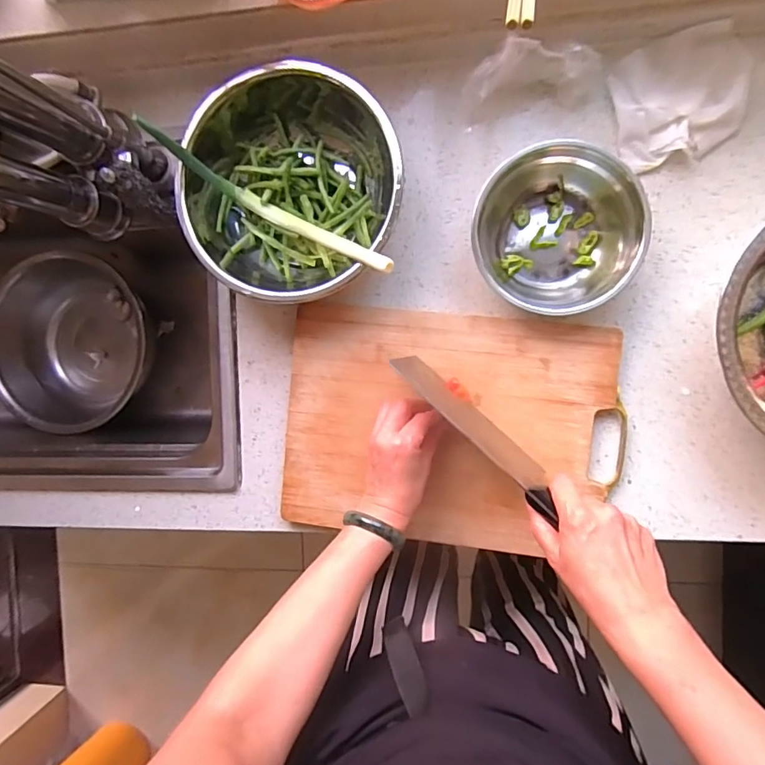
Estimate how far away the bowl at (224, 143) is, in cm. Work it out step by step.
Opposite edges: (288, 58), (288, 304)
Physical span ≈ 26.1 cm
Span in pixels = 304 - 58 = 246 px
Focal length ≈ 490 px
Distance from the camera = focal length × physical span / span in pixels = 490 × 26.1 / 246 = 52.0 cm
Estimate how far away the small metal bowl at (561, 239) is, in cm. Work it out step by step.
Opposite edges: (471, 227), (652, 227)
Physical span ≈ 18.7 cm
Span in pixels = 652 - 471 = 181 px
Distance from the camera = focal length × physical span / span in pixels = 490 × 18.7 / 181 = 50.6 cm
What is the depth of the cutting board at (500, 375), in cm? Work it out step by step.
Opposite edges: (286, 429), (626, 429)
Physical span ≈ 38.0 cm
Span in pixels = 626 - 286 = 340 px
Distance from the camera = focal length × physical span / span in pixels = 490 × 38.0 / 340 = 54.8 cm
